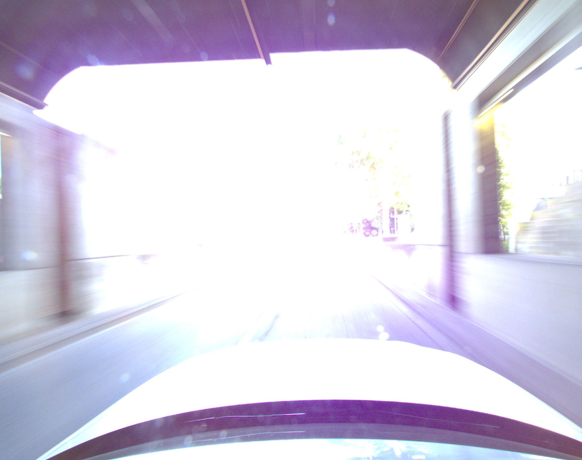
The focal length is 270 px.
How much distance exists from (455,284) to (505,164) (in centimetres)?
218

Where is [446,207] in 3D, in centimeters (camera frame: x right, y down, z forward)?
(310, -44, 497)

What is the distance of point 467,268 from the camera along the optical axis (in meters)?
4.05

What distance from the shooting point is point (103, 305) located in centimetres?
637

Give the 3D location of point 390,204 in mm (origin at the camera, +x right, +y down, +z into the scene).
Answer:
(9044, -2189, 23113)

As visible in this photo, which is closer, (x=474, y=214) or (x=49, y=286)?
(x=474, y=214)

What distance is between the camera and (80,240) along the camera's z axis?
595 centimetres

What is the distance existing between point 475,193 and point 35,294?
742cm

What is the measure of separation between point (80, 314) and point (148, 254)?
7.54ft

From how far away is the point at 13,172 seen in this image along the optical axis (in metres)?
4.90

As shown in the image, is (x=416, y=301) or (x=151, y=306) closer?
(x=416, y=301)

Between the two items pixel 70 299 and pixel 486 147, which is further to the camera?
pixel 70 299

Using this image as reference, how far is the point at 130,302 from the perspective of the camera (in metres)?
7.17

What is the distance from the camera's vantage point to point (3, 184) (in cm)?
493

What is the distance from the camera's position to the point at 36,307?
5.06 m

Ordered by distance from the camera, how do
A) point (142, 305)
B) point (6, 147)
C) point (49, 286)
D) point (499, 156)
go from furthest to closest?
1. point (142, 305)
2. point (49, 286)
3. point (6, 147)
4. point (499, 156)

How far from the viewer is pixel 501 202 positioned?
3.87 meters

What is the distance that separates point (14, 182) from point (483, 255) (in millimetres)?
7452

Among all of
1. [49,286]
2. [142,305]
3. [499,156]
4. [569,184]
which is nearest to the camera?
[569,184]

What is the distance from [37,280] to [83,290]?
36.3 inches

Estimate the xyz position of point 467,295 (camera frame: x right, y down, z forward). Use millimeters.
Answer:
(2921, 1056, 4083)

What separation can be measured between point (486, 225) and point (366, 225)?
160ft

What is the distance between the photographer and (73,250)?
5.95 metres
